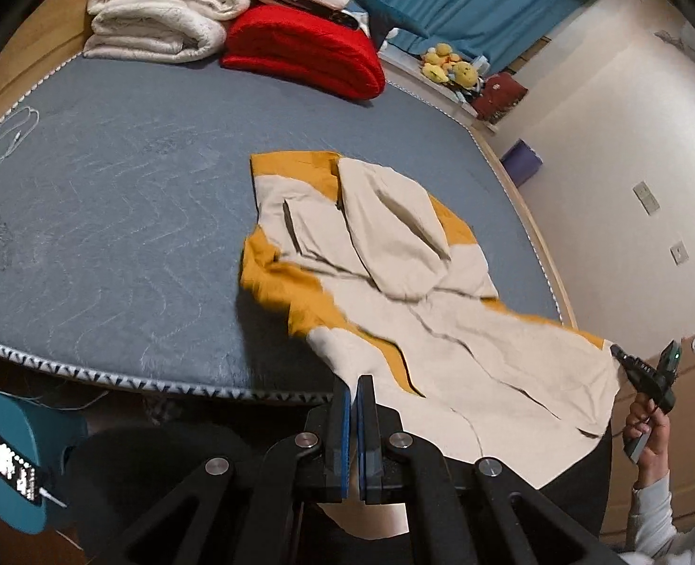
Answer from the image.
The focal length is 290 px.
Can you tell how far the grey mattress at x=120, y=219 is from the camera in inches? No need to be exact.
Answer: 12 in
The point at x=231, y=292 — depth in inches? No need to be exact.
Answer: 14 in
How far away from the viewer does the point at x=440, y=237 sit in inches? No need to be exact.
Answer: 23 in
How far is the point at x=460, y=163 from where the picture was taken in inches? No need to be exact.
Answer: 42 in
